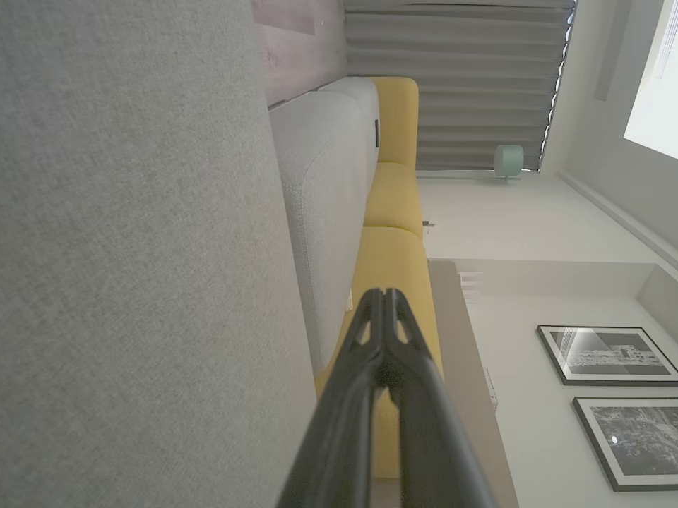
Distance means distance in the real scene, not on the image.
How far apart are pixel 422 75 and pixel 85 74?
3822 mm

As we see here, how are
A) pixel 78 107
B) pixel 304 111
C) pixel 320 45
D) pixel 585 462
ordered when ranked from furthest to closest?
pixel 320 45
pixel 585 462
pixel 304 111
pixel 78 107

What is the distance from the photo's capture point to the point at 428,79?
3.442 meters

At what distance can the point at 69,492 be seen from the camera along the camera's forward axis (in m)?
0.143

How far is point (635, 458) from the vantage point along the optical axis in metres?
1.166

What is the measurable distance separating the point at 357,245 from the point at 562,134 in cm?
346.9

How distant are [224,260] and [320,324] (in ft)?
1.854

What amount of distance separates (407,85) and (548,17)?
171.0 cm

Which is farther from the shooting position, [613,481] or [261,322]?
[613,481]

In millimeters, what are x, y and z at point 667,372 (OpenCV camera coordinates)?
(1672, 603, 1500)

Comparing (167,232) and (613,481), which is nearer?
(167,232)

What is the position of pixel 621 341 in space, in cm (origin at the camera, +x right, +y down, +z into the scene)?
(156.6, 48.8, 170.0)

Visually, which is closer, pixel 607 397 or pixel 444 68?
pixel 607 397

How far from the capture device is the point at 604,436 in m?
1.265

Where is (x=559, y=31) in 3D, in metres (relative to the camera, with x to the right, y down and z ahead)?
(2.093, -2.142, 3.065)

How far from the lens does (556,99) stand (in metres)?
3.308

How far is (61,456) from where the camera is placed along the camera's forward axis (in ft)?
0.460

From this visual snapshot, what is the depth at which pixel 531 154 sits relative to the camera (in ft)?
11.922

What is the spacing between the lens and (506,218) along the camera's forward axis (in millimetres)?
2625

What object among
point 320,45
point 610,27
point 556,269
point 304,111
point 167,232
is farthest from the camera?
point 610,27

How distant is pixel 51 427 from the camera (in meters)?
0.137

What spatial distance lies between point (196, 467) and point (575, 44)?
4274 millimetres

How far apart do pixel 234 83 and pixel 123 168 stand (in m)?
0.153
